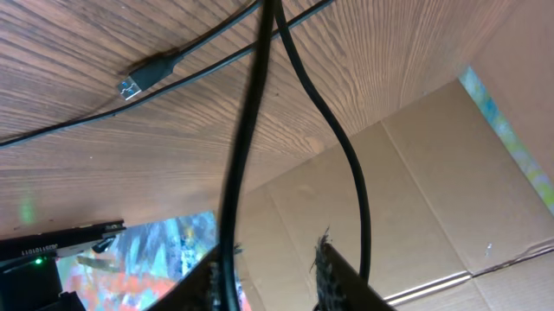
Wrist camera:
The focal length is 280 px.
Where along the depth axis is pixel 464,224, counting from the camera (millimeters)?
Answer:
690
Does the camera see pixel 317,168 at a greater distance than pixel 67,28?
Answer:
Yes
Please give distance of pixel 229,257 from pixel 437,202. In millimeters, please.
Answer:
762
Let me know whether pixel 437,202 is farther from the camera than 500 millimetres.
Answer:
Yes
what is distance of pixel 229,257 to the camera
In millimeters, please.
Answer:
85
